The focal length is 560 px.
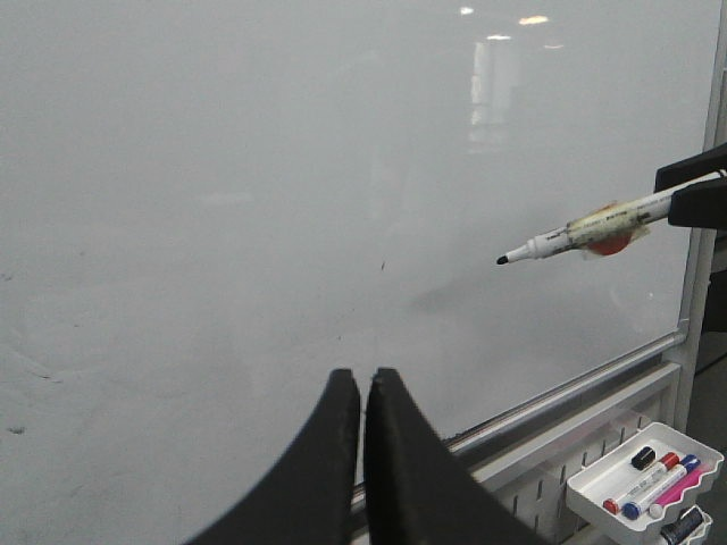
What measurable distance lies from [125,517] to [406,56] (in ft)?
1.020

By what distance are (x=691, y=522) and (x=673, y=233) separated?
33.9 centimetres

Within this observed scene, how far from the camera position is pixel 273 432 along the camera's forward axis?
0.351 m

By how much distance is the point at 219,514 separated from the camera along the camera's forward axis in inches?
13.36

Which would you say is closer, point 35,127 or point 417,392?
point 35,127

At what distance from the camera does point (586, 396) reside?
0.605 metres

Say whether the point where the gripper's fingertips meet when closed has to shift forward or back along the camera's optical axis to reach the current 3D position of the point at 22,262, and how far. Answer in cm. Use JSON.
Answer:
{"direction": "forward", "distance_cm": 13.3}

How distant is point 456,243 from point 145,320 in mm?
226

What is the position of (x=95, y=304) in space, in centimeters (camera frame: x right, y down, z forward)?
(-12.9, 2.6, 27.1)

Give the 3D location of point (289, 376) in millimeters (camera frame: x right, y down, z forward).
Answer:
(-47, 79, 349)

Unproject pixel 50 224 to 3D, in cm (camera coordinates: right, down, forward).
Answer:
(-14.0, -1.1, 25.3)

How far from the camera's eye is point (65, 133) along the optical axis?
250 mm

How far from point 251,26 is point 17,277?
16.4cm

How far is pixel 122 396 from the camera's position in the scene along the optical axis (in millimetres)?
288

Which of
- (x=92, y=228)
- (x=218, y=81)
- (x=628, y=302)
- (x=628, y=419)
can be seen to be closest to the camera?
(x=92, y=228)

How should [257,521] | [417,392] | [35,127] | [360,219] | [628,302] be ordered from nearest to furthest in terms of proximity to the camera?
[257,521]
[35,127]
[360,219]
[417,392]
[628,302]

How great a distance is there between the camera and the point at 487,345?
469 mm

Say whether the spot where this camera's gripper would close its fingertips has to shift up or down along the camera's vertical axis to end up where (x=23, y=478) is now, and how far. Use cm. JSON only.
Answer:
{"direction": "down", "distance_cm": 7.5}

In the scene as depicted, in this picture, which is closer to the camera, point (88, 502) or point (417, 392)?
point (88, 502)

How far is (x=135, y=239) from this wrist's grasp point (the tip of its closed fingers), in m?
0.199

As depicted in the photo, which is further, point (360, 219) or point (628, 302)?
point (628, 302)

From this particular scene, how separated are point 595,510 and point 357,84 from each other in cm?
50.9

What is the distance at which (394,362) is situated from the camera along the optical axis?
0.404m

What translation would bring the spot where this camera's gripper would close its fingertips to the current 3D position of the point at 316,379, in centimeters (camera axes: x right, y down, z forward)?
(-3.1, 5.1, 24.7)

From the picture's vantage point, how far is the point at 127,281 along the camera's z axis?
10.96 inches

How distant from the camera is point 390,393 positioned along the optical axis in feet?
0.327

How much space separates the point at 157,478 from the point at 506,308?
0.967 feet
